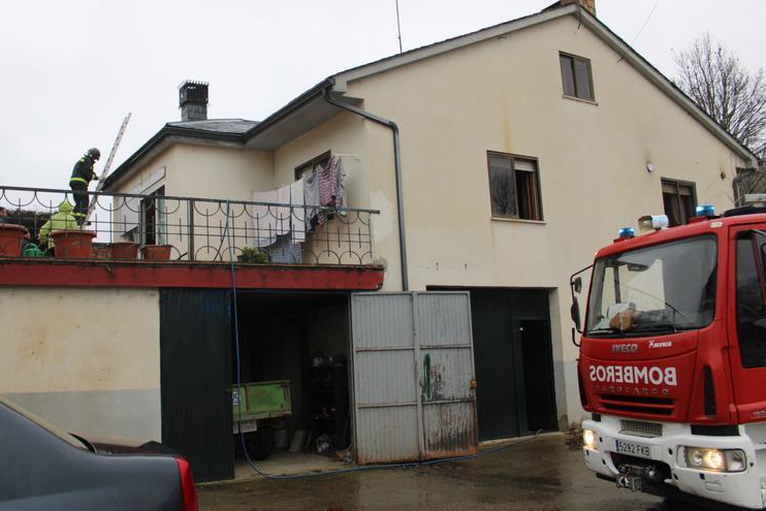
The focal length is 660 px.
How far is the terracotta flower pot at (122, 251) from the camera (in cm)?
885.9
